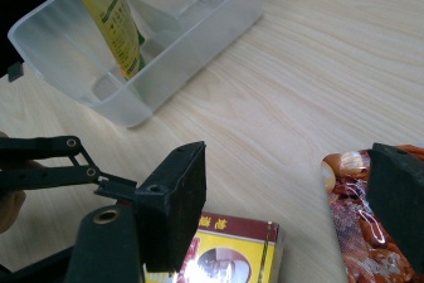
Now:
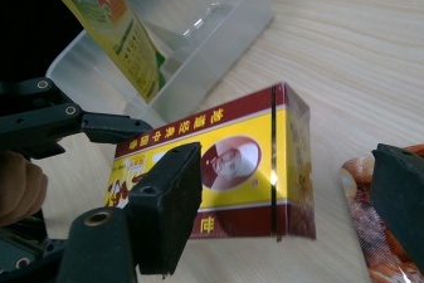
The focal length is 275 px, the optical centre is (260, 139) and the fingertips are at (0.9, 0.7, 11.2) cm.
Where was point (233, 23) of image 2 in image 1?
[223, 15]
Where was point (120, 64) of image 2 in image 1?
[105, 33]
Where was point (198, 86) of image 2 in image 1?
[181, 70]
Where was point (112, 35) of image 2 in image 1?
[100, 2]
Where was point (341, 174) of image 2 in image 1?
[322, 166]
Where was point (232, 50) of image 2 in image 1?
[219, 41]
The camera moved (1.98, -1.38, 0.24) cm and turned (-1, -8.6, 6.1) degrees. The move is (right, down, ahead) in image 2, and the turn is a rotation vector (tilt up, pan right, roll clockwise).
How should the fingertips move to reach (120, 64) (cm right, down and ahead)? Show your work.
In image 1: (105, 33)
Lens distortion: small
Without the rotation = (105, 33) rotated by (1, 8.6, -6.1) degrees = (145, 49)
Parallax in x = 145 − 120 = 25 px
Pixels from centre = 145 − 260 = -115 px
Depth = (focal length × move right − pixels from centre × move ahead) / parallax = (275 × 1.98 − (-115) × 0.24) / 25 = (544.5 − (-27.6)) / 25 = 572.1 / 25 = 22.9 cm
Right of the camera ≈ -11.8 cm
Down from the camera ≈ -6.3 cm
From the fingertips = (right, down, depth) − fingertips = (-11.8, -6.3, 22.9) − (0.9, 0.7, 11.2) = (-12.7, -7.0, 11.7) cm
Between the fingers? no
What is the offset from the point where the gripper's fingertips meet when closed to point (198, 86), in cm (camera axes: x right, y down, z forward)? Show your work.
In image 1: (181, 70)
Lens distortion: small
Without the rotation = (181, 70) rotated by (1, 8.6, -6.1) degrees = (217, 74)
Parallax in x = 217 − 198 = 19 px
Pixels from centre = 217 − 260 = -43 px
Depth = (focal length × move right − pixels from centre × move ahead) / parallax = (275 × 1.98 − (-43) × 0.24) / 19 = (544.5 − (-10.32)) / 19 = 554.82 / 19 = 29.2 cm
Right of the camera = (x − centre x) × depth / focal length = (198 − 260) × 29.2 / 275 = -6.6 cm
Down from the camera = (y − centre y) × depth / focal length = (86 − 139) × 29.2 / 275 = -5.6 cm
From the fingertips = (right, down, depth) − fingertips = (-6.6, -5.6, 29.2) − (0.9, 0.7, 11.2) = (-7.5, -6.3, 18.0) cm
Between the fingers? no
